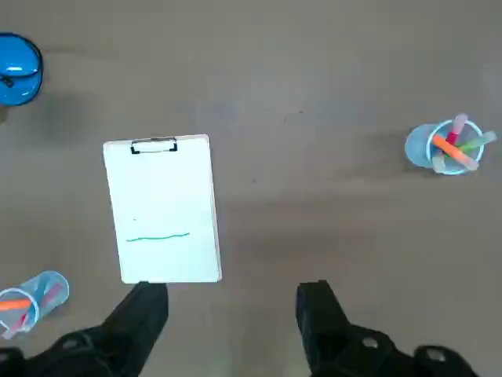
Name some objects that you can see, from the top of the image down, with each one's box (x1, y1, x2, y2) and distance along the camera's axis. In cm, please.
blue pouch: [0, 33, 43, 106]; 58.5 cm
pink marker: [446, 114, 467, 145]; 45.8 cm
clear plastic cup: [405, 119, 484, 175]; 52.4 cm
green marker: [458, 131, 497, 152]; 47.1 cm
orange marker: [432, 134, 478, 170]; 48.2 cm
white clipboard: [104, 135, 221, 284]; 62.4 cm
clear plastic cup: [0, 271, 69, 339]; 62.5 cm
pink marker: [4, 284, 63, 339]; 65.5 cm

